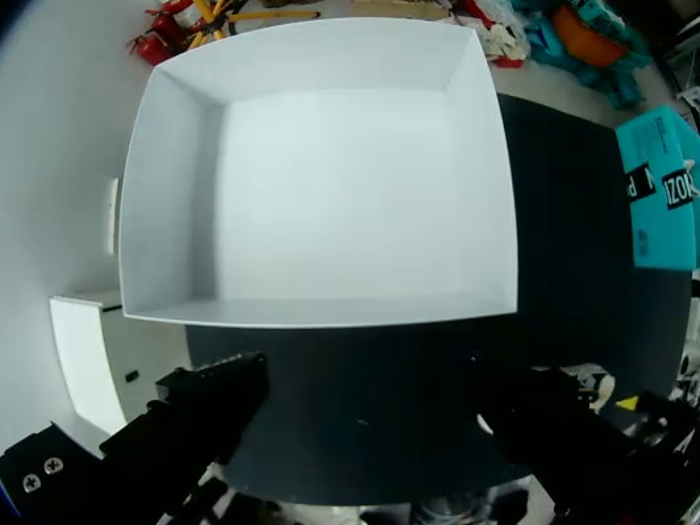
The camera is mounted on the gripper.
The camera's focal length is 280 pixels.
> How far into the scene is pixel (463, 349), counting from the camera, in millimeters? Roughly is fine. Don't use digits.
Three hundred thirty-nine millimetres.
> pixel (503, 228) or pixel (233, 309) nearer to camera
Pixel (503, 228).
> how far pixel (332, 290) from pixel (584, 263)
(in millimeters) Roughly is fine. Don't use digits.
Three hundred ninety-seven millimetres.
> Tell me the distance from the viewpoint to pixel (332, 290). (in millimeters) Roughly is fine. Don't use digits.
Three hundred forty-five millimetres.
